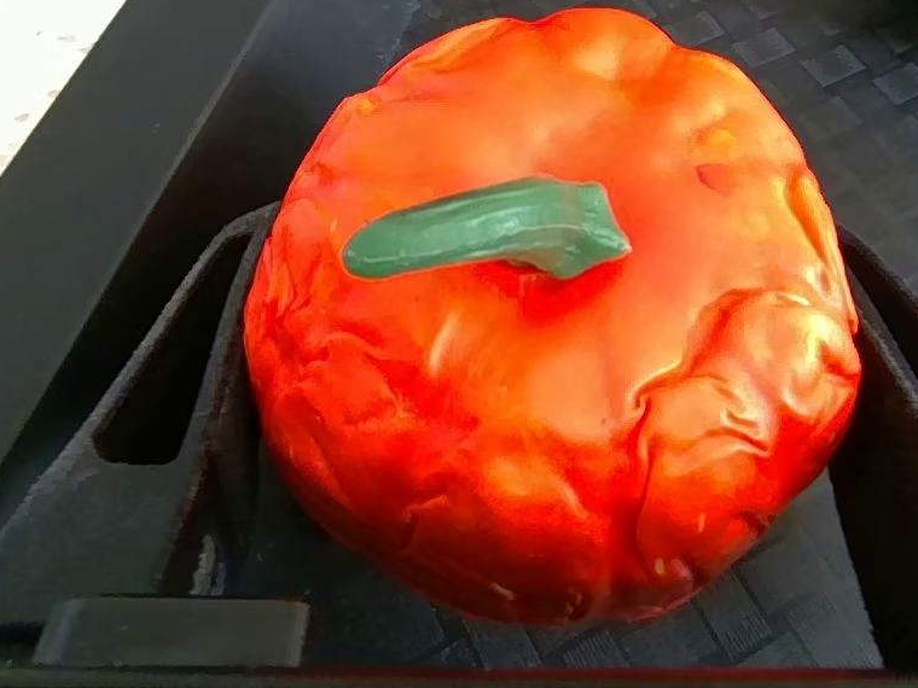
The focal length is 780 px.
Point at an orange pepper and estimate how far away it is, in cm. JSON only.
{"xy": [551, 312], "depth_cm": 8.1}
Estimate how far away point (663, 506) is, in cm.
7.5
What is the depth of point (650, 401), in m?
0.08
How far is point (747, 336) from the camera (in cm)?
8.0
